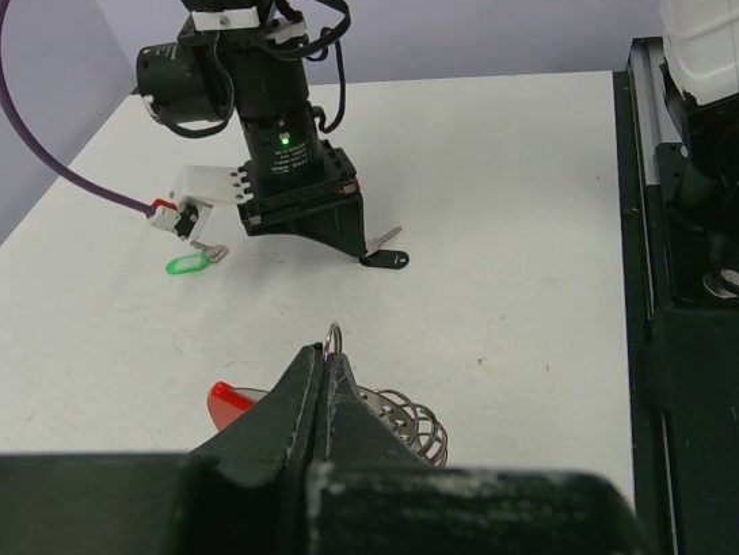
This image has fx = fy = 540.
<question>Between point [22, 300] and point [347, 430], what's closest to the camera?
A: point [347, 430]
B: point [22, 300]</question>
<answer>A</answer>
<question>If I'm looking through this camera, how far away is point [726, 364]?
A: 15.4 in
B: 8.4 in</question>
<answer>A</answer>
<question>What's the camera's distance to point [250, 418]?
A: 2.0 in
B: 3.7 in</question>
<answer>B</answer>
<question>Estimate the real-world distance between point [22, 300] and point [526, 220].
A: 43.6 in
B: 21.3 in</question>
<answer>B</answer>
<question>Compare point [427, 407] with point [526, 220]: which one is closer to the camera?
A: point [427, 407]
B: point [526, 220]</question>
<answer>A</answer>
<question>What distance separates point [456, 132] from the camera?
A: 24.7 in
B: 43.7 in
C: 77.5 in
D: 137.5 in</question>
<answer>A</answer>
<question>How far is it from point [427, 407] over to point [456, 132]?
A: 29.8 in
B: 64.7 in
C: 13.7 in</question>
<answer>C</answer>
